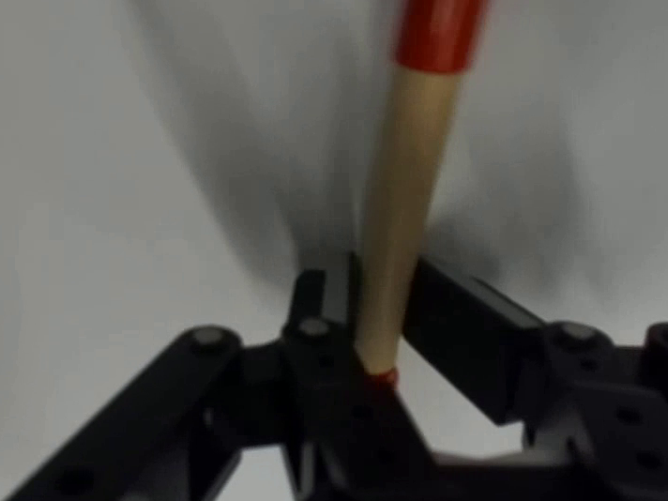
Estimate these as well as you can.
(1) Tell me if the spot at pixel (52,388) is farther away than the spot at pixel (631,349). Write 1 for yes and 0 for no.
Solution: 1
(2) Not the pixel distance, the real one: how far is the marker at (410,162) from the spot at pixel (466,439)?
Solution: I'd say 5.5 centimetres.
(3) Along the viewing direction, how far away is the marker at (410,162)?
Solution: 14.2 centimetres or so.
(4) Need depth of the spot at pixel (466,439) from the camera.
Solution: It's roughly 13.6 centimetres from the lens.
(5) how about the spot at pixel (292,68), is it farther than 28 centimetres from the camera
Write 1 for yes and 0 for no.
Solution: 0
(6) How far is the spot at pixel (645,351) from where the picture was taken?
Solution: 12.9 centimetres from the camera.
(7) How far is the spot at pixel (590,121) from where the picture was taken?
Solution: Its depth is about 14.9 centimetres.
